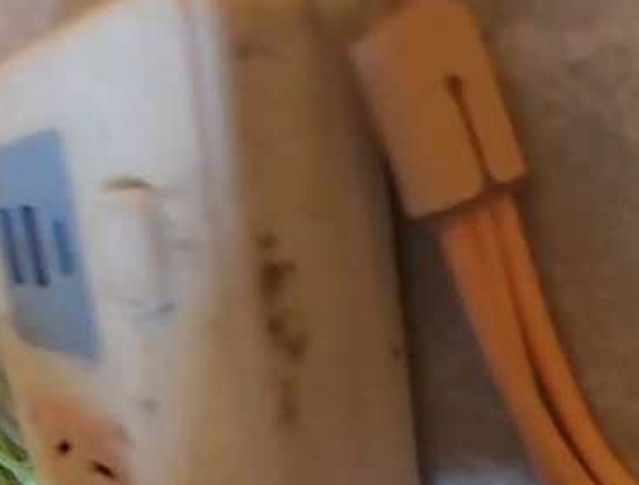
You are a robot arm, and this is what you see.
- From this vantage point, how far off is point (181, 239)?
- 3.2 inches
- Of point (457, 215) and point (0, 287), which lies nearer to the camera?
- Point (457, 215)
- For this image, determine the depth of point (361, 119).
- 3.5 inches
- In the actual world, point (181, 239) is how far from point (457, 215)?
- 1.2 inches
- Can you tell how far point (569, 186) is from the camera?
- 3.2 inches
- Could you check if point (170, 324) is closer to the camera than 4.8 inches? Write 1 for yes and 0 for no.
- 1
- depth from camera for point (475, 29)
- 3.3 inches
